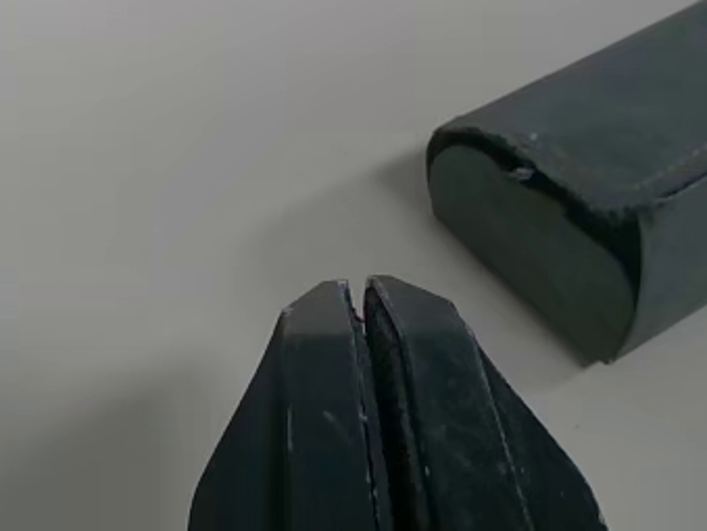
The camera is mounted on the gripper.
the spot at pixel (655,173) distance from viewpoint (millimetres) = 150
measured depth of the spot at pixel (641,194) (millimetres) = 146
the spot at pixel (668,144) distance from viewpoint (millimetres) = 155
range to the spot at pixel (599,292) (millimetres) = 156
